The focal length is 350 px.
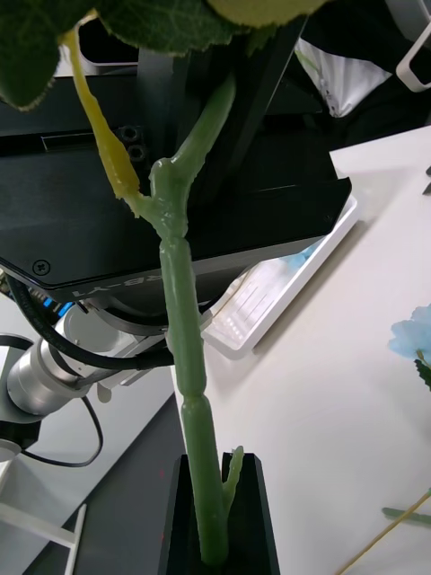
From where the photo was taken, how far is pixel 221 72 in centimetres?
7.5

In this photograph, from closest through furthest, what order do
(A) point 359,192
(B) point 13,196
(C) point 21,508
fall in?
(B) point 13,196 < (A) point 359,192 < (C) point 21,508

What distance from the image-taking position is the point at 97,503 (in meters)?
2.689

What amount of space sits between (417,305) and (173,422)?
7.723ft

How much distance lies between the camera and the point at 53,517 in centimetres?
286.6

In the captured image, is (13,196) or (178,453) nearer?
(13,196)

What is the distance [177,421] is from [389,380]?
2.297m

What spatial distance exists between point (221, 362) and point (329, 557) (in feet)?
1.386

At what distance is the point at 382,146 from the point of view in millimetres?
727

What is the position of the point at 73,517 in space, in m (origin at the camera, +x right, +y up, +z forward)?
(-1.132, -1.878, 2.869)

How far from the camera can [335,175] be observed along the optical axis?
0.121 meters

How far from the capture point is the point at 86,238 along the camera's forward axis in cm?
10.0

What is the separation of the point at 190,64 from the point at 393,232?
53.4cm

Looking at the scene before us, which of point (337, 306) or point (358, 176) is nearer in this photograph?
point (337, 306)

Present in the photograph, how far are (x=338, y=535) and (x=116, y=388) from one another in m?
2.557

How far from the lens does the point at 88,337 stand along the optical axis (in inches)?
12.83

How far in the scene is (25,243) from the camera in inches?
3.81

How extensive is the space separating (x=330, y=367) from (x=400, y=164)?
0.409 metres

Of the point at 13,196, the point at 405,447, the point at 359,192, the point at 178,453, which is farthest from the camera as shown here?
the point at 178,453

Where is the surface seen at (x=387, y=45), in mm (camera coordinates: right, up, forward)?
(566, 781, 1119)

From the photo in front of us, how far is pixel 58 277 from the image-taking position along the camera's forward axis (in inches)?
3.75

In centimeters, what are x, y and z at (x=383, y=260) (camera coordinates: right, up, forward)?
(24.9, 4.1, 50.6)

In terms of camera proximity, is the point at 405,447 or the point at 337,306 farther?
the point at 337,306
